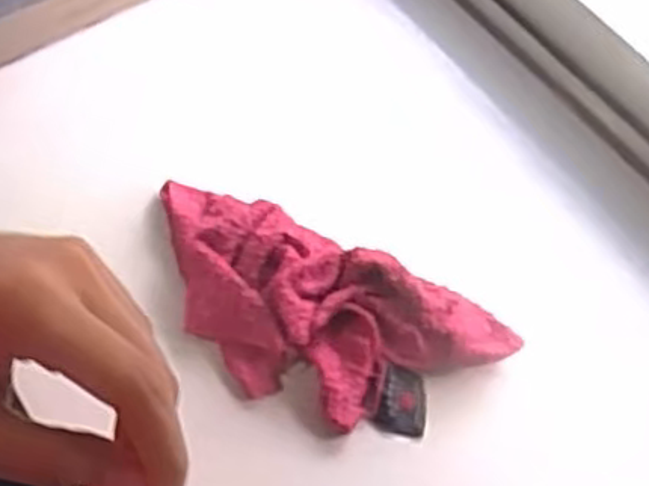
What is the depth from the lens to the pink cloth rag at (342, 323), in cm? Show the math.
Edges: (159, 194), (518, 351)
Real size across the line of sight ≈ 23.1 cm
Apparent size = sqrt((518 - 159)^2 + (351 - 194)^2) = 392 px
Focal length ≈ 980 px
Depth = focal length * real size / apparent size = 980 * 23.1 / 392 = 57.8 cm
